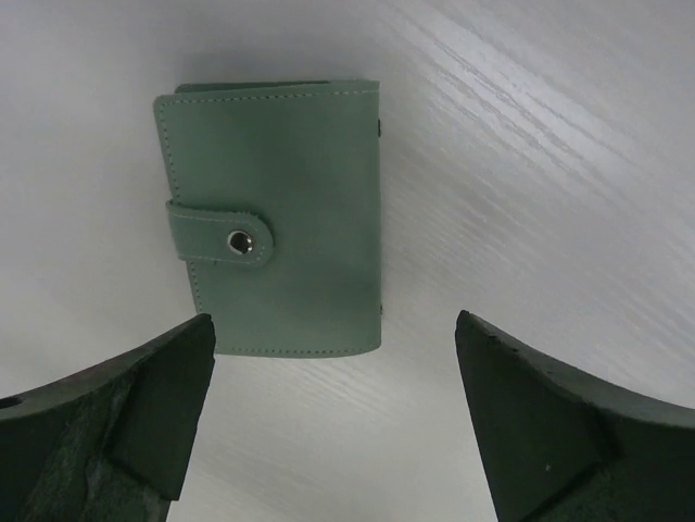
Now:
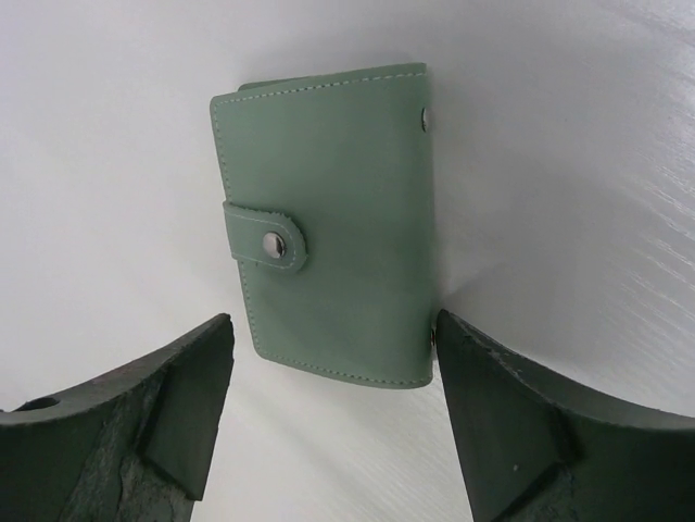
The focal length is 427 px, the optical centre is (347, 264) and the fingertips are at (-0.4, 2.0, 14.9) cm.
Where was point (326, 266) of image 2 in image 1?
[292, 259]
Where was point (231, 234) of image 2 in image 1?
[179, 235]
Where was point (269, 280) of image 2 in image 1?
[229, 276]
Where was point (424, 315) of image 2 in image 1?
[377, 293]
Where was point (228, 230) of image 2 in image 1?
[174, 230]
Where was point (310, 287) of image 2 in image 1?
[274, 280]
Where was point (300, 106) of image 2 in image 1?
[261, 112]
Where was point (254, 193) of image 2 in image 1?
[209, 193]
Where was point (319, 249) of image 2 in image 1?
[285, 244]
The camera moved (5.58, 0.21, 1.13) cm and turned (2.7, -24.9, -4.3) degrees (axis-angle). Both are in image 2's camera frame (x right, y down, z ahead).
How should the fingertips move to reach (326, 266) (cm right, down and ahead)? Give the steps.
Match in image 1: (292, 259)
Lens distortion: small
Corrected for the turn = (292, 259) rotated by (-2.7, 24.9, 4.3) degrees = (482, 283)
Shift in x = 482 - 326 = 156 px
Pixels from centre = 482 - 347 = 135 px
Depth = (focal length * move right - pixels from centre * move ahead) / shift = (427 * 5.58 - 135 * 1.13) / 156 = (2382.66 - 152.55) / 156 = 2230.11 / 156 = 14.3 cm
Right of the camera = (x - centre x) * depth / focal length = (326 - 347) * 14.3 / 427 = -0.7 cm
Down from the camera = (y - centre y) * depth / focal length = (266 - 264) * 14.3 / 427 = 0.1 cm
From the fingertips = (right, down, depth) - fingertips = (-0.7, 0.1, 14.3) - (-0.4, 2.0, 14.9) = (-0.3, -1.9, -0.6) cm
Would the fingertips close on that exact spot? maybe
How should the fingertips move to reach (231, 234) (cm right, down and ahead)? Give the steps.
Match in image 1: (179, 235)
Lens distortion: small
Corrected for the turn = (179, 235) rotated by (-2.7, 24.9, 4.3) degrees = (374, 252)
Shift in x = 374 - 231 = 143 px
Pixels from centre = 374 - 347 = 27 px
Depth = (focal length * move right - pixels from centre * move ahead) / shift = (427 * 5.58 - 27 * 1.13) / 143 = (2382.66 - 30.51) / 143 = 2352.15 / 143 = 16.4 cm
Right of the camera = (x - centre x) * depth / focal length = (231 - 347) * 16.4 / 427 = -4.5 cm
Down from the camera = (y - centre y) * depth / focal length = (234 - 264) * 16.4 / 427 = -1.2 cm
From the fingertips = (right, down, depth) - fingertips = (-4.5, -1.2, 16.4) - (-0.4, 2.0, 14.9) = (-4.1, -3.2, 1.5) cm
Would the fingertips close on that exact spot? no
